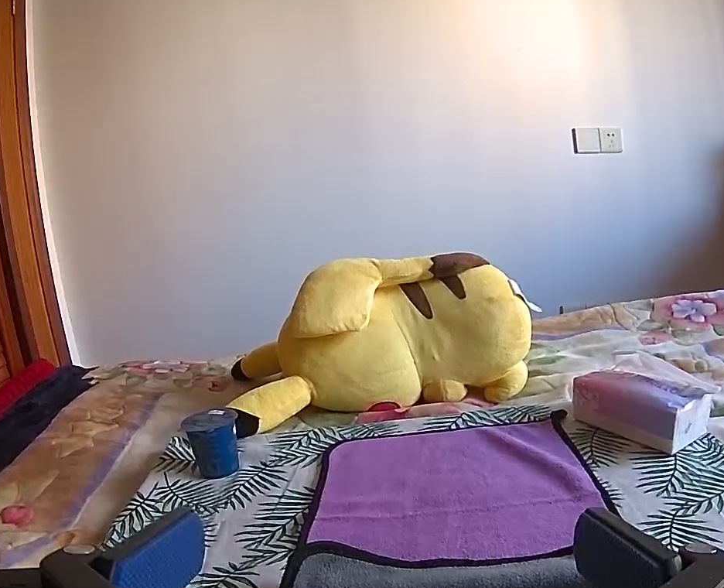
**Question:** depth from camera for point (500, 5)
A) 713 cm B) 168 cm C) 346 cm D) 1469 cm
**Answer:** B

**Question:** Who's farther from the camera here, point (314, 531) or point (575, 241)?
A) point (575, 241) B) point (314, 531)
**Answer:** A

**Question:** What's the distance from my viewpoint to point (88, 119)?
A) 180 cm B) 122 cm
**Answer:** A

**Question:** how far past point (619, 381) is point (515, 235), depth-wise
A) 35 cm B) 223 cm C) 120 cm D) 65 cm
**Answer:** C

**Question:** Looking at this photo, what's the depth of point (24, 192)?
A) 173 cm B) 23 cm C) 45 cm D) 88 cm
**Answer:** A

